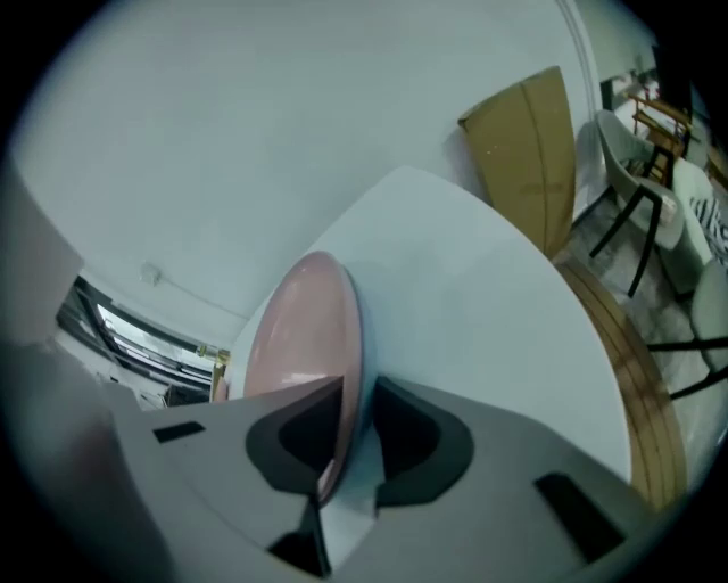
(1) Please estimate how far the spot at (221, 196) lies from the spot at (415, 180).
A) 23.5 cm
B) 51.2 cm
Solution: B
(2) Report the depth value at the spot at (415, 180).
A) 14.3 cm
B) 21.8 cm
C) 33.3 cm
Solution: B
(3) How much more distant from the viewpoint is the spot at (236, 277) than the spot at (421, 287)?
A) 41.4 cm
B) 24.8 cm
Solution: A
